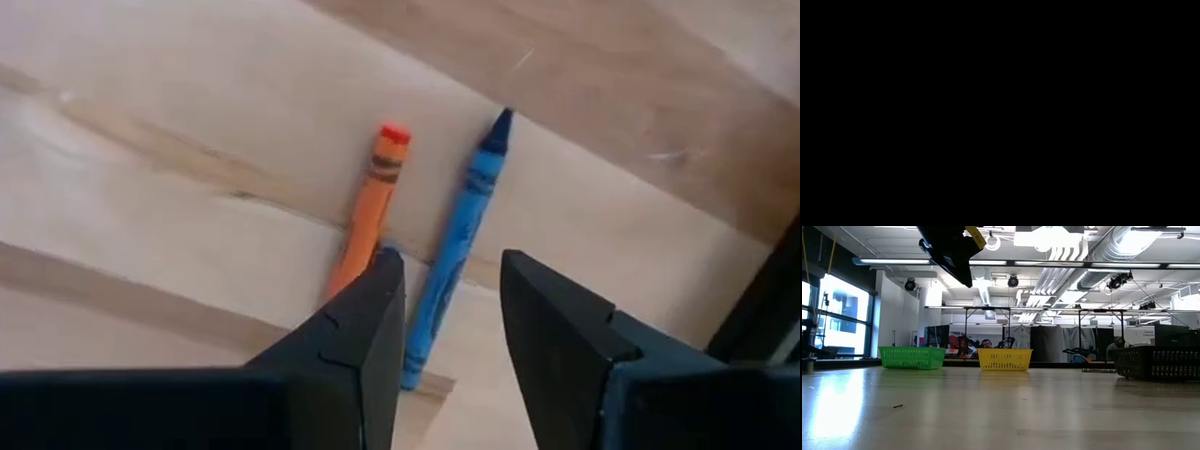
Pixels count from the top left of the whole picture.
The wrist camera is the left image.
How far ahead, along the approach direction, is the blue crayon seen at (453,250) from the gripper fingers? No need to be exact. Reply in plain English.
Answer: It's 3 cm.
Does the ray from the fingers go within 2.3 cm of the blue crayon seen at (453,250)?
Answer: yes
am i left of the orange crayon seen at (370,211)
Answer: no
